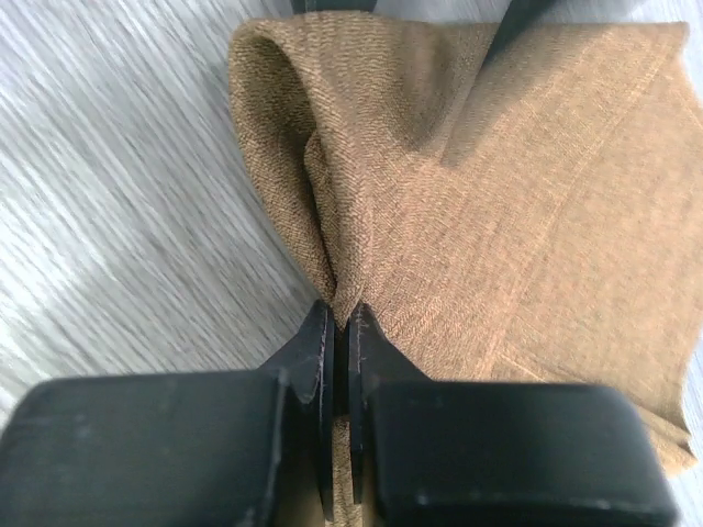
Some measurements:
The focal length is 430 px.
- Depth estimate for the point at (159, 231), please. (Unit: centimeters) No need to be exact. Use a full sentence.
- The z-distance from the camera to the point at (159, 231) is 13 centimeters.
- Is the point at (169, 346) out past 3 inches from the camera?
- Yep.
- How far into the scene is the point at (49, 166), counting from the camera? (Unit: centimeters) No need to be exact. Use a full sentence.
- The point at (49, 166) lies at roughly 11 centimeters from the camera.
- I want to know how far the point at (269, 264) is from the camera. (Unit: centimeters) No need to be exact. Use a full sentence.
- From the viewpoint of this photo, the point at (269, 264) is 14 centimeters away.
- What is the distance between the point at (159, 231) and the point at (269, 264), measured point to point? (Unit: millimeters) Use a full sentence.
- As the crow flies, the point at (159, 231) to the point at (269, 264) is 35 millimeters.
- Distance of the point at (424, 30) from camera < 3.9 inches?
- Nope.
